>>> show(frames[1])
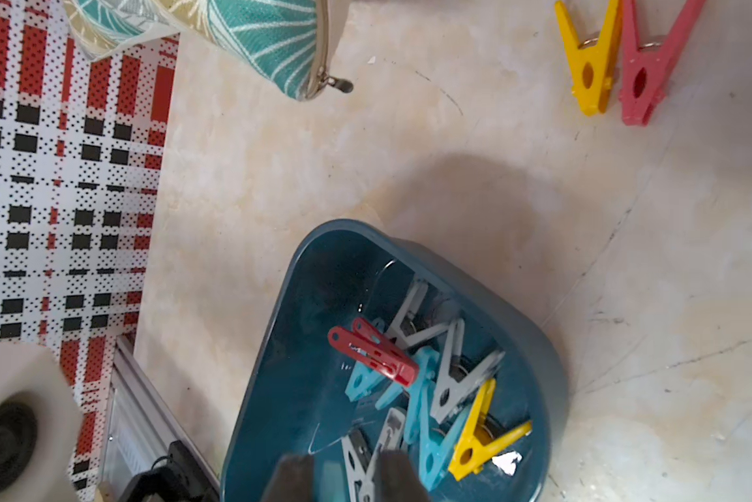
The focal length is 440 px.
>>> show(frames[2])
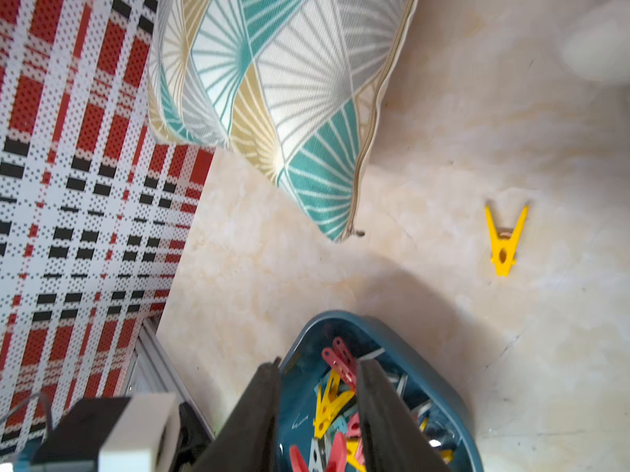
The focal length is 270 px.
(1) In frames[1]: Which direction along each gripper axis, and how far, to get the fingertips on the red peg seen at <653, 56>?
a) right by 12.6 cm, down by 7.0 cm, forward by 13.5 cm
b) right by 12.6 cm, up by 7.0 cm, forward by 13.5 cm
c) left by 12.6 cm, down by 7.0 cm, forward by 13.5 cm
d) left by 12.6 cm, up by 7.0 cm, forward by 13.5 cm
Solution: b
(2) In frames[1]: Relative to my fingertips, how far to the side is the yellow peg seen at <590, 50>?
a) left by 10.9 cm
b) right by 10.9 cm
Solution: b
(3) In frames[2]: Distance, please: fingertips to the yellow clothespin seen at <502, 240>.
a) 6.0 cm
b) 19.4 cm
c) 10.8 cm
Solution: b
